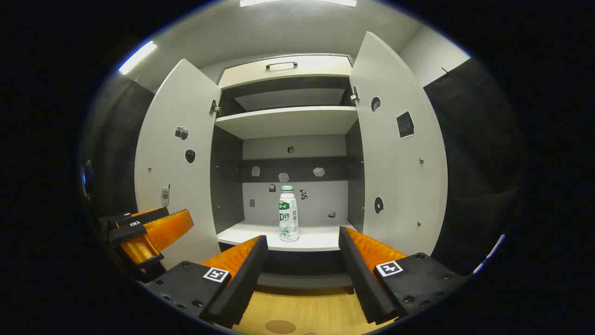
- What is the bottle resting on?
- The bottle is on a white shelf inside the cabinet.
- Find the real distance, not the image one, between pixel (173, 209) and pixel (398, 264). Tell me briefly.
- distance from pixel (173, 209) to pixel (398, 264) is roughly 37.7 cm
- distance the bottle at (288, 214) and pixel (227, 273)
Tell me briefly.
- The direct distance between the bottle at (288, 214) and pixel (227, 273) works out to 39.2 cm.
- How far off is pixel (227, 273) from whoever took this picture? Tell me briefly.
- Pixel (227, 273) is at a depth of 6.2 cm.
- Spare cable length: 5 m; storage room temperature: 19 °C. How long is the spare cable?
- The spare cable is 5 m long.
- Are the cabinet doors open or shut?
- The cabinet doors are open.
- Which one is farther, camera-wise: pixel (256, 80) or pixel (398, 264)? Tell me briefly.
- As for pixel (256, 80) and pixel (398, 264), the farther away is pixel (256, 80).
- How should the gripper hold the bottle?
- Gently around its middle, keeping it upright.
